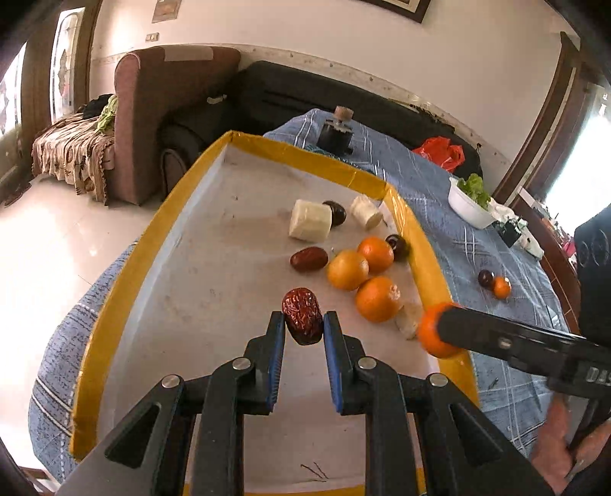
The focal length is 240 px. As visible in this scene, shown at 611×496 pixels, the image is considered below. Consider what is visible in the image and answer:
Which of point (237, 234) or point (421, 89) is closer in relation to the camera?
point (237, 234)

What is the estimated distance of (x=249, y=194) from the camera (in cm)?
23.5

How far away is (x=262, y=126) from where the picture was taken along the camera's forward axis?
1.36 metres

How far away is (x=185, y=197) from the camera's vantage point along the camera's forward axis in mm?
167

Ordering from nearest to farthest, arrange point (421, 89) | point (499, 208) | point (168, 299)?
point (168, 299)
point (499, 208)
point (421, 89)

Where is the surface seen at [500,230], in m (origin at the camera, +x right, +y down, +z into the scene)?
(0.528, -0.073, 0.467)

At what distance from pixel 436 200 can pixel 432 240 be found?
0.18 meters

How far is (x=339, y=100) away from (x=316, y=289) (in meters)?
1.52

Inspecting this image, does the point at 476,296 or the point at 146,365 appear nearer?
the point at 146,365

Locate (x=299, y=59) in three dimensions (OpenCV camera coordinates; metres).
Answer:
(-0.036, -1.419, 1.241)

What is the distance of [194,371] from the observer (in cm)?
11.4

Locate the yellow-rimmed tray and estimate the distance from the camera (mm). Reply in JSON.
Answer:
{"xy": [126, 282], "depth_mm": 100}

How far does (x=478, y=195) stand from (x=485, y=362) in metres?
0.39

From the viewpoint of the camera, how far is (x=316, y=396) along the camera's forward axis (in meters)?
0.13

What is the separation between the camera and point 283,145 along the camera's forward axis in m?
0.26

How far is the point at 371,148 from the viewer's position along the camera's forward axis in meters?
0.49

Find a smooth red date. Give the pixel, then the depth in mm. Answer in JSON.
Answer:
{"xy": [309, 260], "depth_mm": 185}

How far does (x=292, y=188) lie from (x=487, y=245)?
41.7 centimetres

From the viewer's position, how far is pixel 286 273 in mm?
184
